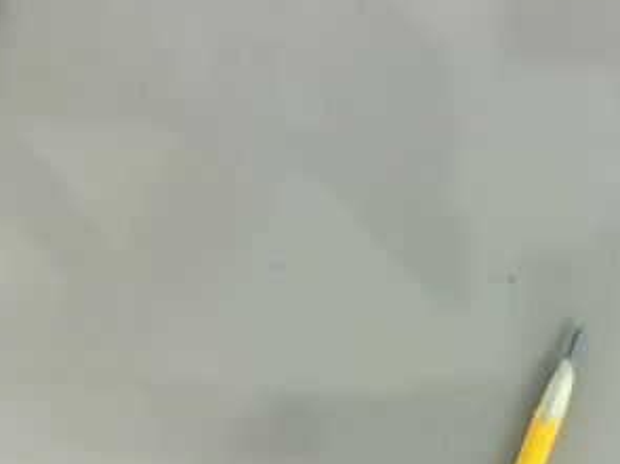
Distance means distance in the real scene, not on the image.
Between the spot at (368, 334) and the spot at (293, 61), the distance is 7 centimetres.
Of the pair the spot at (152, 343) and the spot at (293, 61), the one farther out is the spot at (152, 343).
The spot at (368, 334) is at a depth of 20 centimetres.
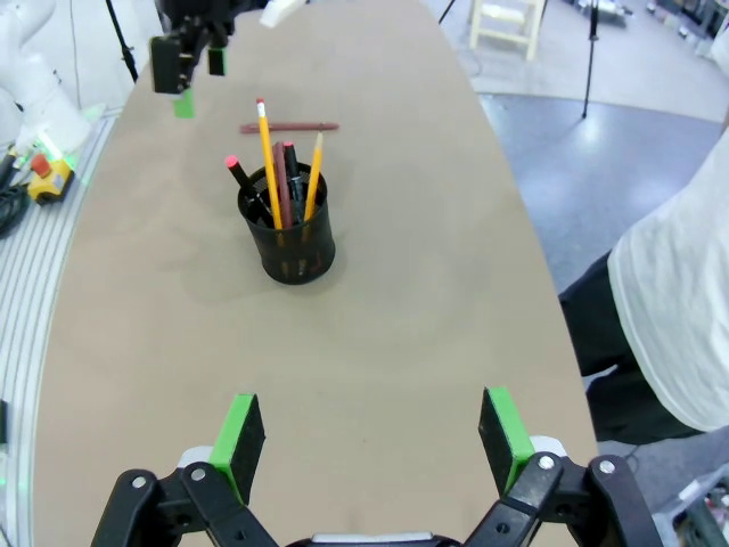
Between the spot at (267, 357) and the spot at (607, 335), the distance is 53 centimetres.
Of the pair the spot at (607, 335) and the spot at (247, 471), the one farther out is the spot at (607, 335).
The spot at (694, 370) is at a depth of 39 centimetres.
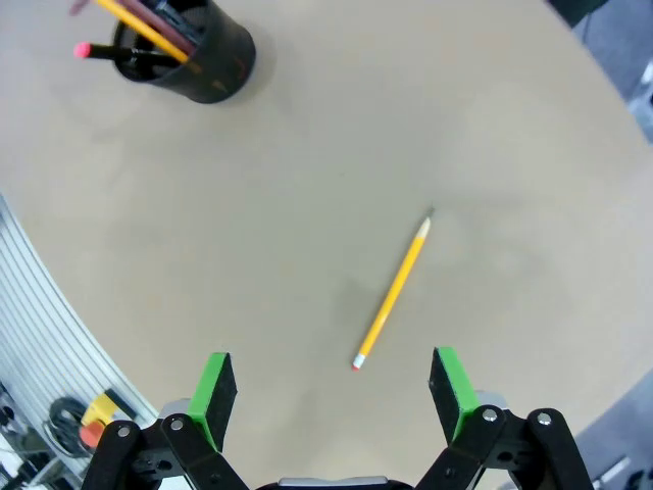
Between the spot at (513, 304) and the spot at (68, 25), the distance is 58 centimetres.
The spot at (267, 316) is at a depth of 34 centimetres.
